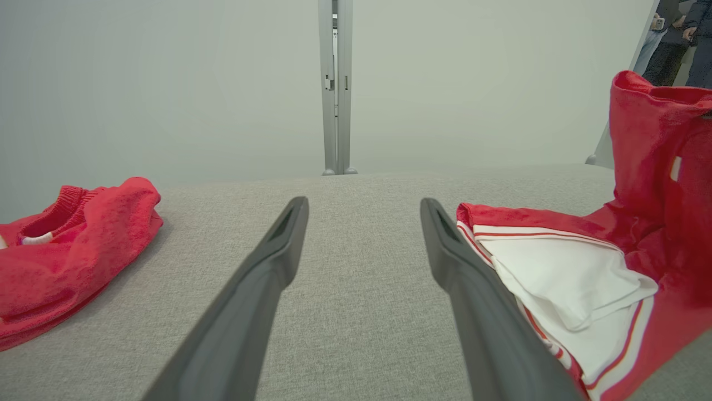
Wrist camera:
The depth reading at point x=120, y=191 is 26.9 cm.
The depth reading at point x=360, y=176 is 47.9 cm.
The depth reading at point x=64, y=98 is 58.9 cm.
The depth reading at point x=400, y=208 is 37.4 cm.
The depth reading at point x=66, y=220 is 26.2 cm.
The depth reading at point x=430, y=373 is 19.5 cm.
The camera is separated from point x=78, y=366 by 18.9 cm.
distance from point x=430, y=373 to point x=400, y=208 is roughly 21.0 cm
